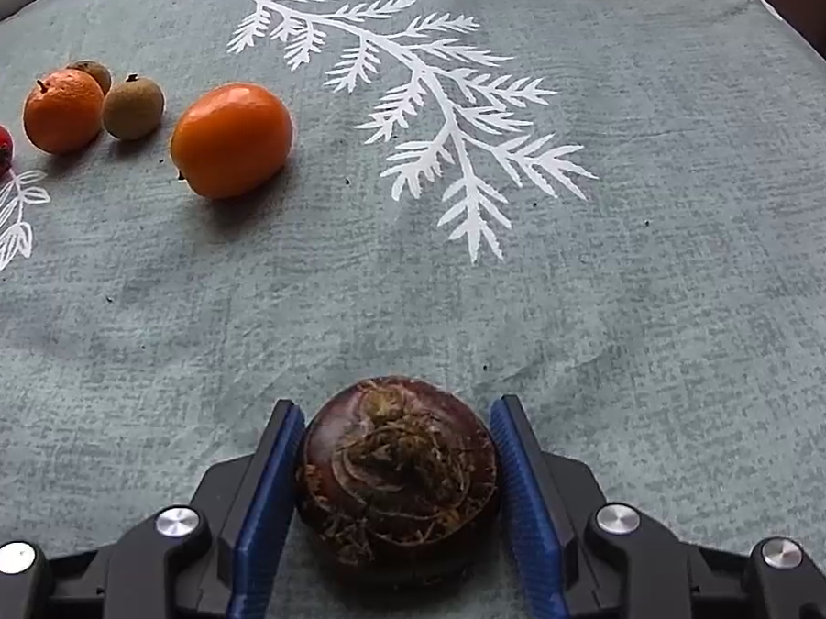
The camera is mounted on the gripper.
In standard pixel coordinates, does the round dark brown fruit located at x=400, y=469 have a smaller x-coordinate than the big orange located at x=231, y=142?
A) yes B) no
B) no
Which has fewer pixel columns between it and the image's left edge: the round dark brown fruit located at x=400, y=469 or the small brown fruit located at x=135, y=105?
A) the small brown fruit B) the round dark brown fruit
A) the small brown fruit
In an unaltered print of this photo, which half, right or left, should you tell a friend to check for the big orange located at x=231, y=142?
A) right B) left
B) left
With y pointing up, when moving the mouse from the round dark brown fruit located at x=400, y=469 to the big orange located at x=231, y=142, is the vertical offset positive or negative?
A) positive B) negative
A) positive
